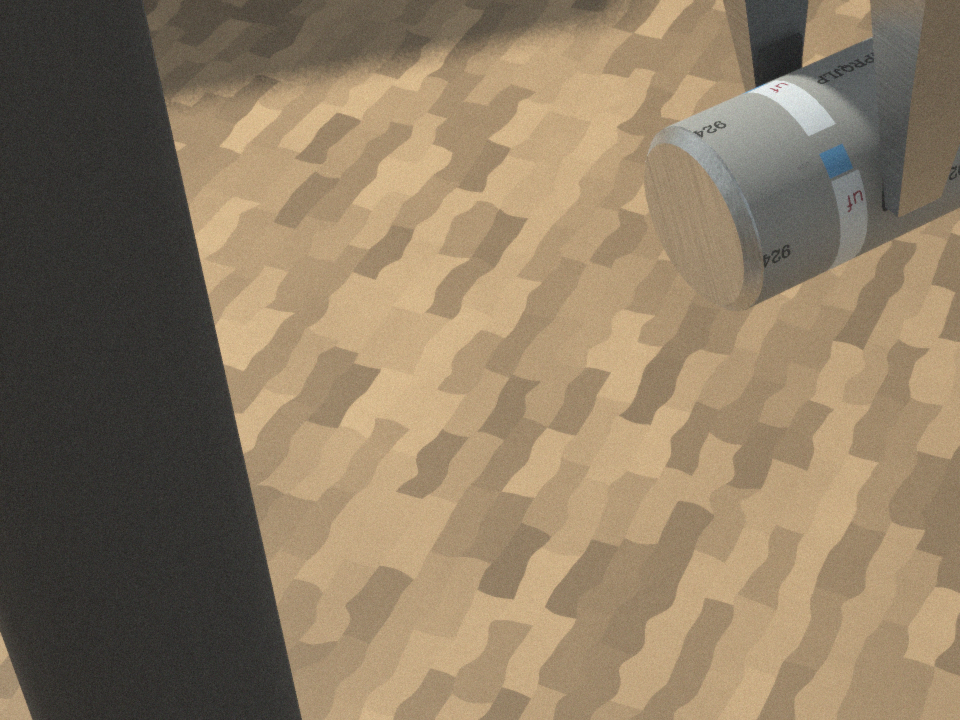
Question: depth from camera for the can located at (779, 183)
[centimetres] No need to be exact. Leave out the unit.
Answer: 76

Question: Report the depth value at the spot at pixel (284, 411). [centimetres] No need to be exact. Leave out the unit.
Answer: 119

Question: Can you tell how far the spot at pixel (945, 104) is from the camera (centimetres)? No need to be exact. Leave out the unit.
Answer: 74

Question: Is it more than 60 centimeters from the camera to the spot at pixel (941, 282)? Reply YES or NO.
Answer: YES

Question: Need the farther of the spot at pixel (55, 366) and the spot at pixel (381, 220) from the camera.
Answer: spot at pixel (381, 220)

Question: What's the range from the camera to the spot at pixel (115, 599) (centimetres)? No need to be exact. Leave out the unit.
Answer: 48

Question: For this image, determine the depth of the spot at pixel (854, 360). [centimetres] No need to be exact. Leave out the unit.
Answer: 123

